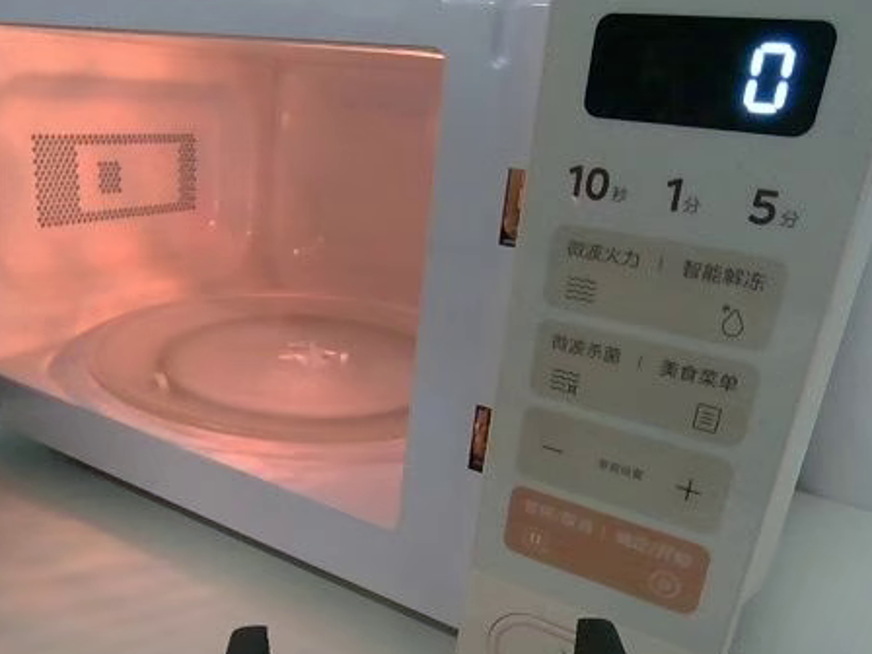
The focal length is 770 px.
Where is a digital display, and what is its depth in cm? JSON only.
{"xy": [709, 72], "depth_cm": 18.0}
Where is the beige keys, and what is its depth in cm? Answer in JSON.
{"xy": [666, 275], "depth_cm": 19.8}
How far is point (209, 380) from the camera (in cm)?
43.4
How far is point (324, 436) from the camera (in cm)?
38.0
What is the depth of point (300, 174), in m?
0.631
